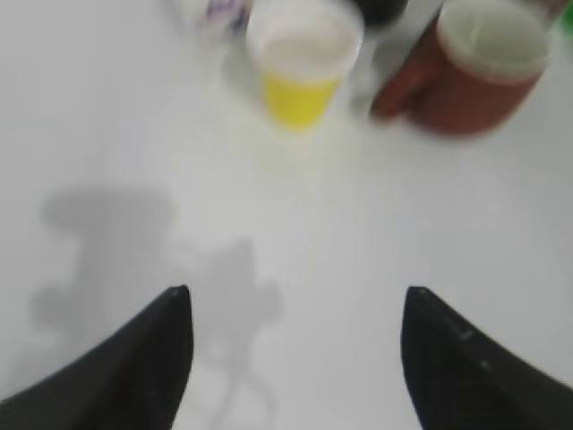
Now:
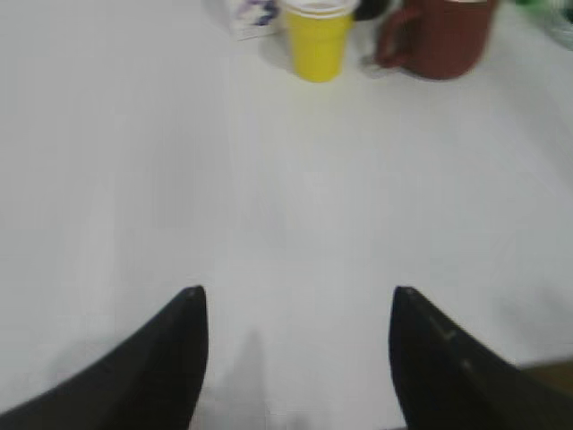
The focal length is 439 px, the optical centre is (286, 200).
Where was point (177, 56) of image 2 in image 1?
[111, 68]
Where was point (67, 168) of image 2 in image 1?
out of view
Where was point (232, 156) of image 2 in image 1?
[171, 245]
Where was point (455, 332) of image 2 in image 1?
on the gripper
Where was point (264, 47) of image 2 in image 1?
[228, 61]
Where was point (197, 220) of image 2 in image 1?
hidden
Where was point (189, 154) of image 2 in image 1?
[115, 239]
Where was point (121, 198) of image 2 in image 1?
[21, 307]
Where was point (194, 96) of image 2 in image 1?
[129, 139]
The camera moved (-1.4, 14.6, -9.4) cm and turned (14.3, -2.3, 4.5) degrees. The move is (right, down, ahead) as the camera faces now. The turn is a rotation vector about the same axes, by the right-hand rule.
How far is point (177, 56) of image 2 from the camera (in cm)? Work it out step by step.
Match in image 1: (111, 68)
Lens distortion: small
Corrected for the turn = (111, 68) rotated by (-14.3, 2.3, -4.5) degrees = (132, 195)
Disparity in y = 195 - 56 = 139 px
Pixels from centre = 195 - 200 = -5 px
Depth = (focal length * move down - pixels from centre * move ahead) / disparity = (439 * 14.6 - (-5) * (-9.4)) / 139 = (6409.4 - 47) / 139 = 6362.4 / 139 = 45.8 cm
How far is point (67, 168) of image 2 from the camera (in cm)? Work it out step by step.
Match in image 1: out of view, so can't triangulate
Depth by eye: about 36.6 cm
